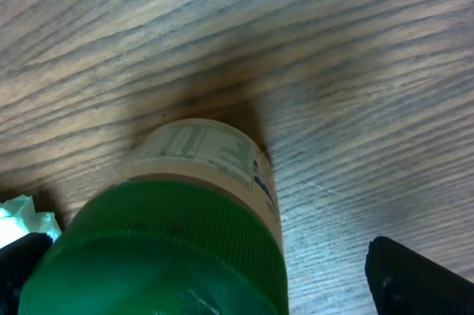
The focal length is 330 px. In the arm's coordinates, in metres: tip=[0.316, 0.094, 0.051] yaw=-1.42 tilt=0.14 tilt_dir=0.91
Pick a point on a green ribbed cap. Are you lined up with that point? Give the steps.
Green ribbed cap: pixel (164, 249)
Spot straight below the gripper: (224, 165)
Error right in the image ≈ -0.007 m
Error up in the image ≈ 0.019 m (measured parallel to the ground, though from here the point appears below the landing spot)
Image right, in the arm's axes = (cos(yaw), sin(yaw)) = (cos(-1.42), sin(-1.42)) = (0.150, -0.989)
Image up, in the arm's axes = (-sin(yaw), cos(yaw)) = (0.989, 0.150)
Move = error right × image right + error up × image up = -0.007 × (0.150, -0.989) + 0.019 × (0.989, 0.150) = (0.018, 0.010) m
Goal = tip + move = (0.316, 0.094) + (0.018, 0.010) = (0.334, 0.104) m
Distance to move = √(0.018² + 0.010²) = 0.021 m
Lined up (within 0.02 m)? 0.021 ≥ 0.02, so no
